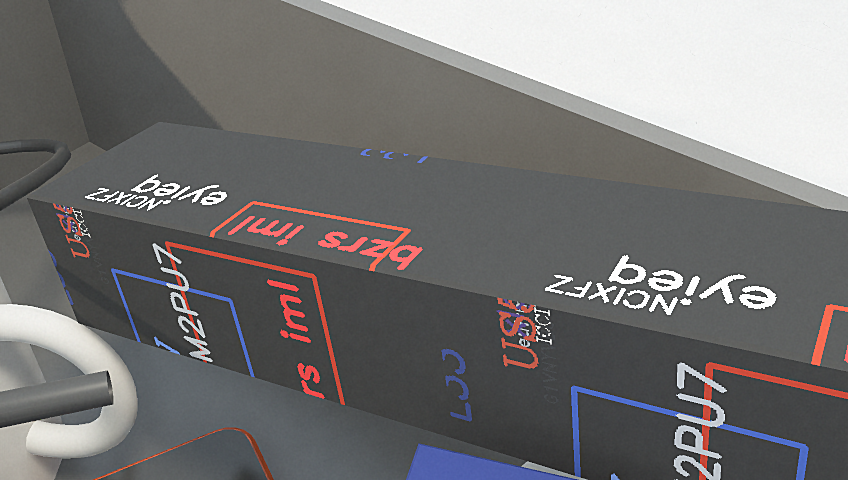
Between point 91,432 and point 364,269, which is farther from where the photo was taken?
point 91,432

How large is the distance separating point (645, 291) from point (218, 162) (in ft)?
0.376

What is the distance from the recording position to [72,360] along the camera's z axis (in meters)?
0.227

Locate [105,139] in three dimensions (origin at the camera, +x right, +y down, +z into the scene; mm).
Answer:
(-152, -48, 405)

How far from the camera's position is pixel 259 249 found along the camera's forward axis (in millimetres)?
174

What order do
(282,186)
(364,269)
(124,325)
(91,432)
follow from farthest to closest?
(91,432), (124,325), (282,186), (364,269)

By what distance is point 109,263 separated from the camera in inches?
8.06

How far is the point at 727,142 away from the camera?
1.415ft

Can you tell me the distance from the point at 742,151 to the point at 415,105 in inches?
8.97

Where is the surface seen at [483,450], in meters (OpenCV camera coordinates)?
(0.020, 0.071, 0.287)

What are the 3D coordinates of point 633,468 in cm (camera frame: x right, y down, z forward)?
(3.8, 4.1, 15.2)

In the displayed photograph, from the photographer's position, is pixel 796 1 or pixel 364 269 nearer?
pixel 364 269

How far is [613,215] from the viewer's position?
165mm

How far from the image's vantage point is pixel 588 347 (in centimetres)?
14.3

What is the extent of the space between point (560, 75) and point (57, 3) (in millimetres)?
260

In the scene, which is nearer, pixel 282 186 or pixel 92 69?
pixel 282 186

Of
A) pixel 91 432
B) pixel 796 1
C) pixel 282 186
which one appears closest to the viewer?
pixel 282 186

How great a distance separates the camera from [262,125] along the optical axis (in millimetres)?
321

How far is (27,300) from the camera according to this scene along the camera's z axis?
0.335m

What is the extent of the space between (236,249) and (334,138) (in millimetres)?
127

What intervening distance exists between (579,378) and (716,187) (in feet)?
0.298

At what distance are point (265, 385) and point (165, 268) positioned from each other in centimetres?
12.1

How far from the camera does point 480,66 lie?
248 millimetres
